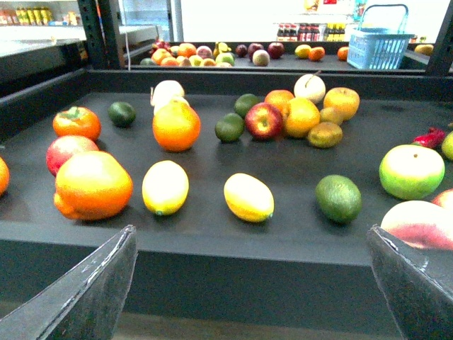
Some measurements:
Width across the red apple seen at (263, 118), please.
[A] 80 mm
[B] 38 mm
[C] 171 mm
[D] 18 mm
[A]
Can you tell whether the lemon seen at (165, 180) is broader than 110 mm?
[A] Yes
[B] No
[B]
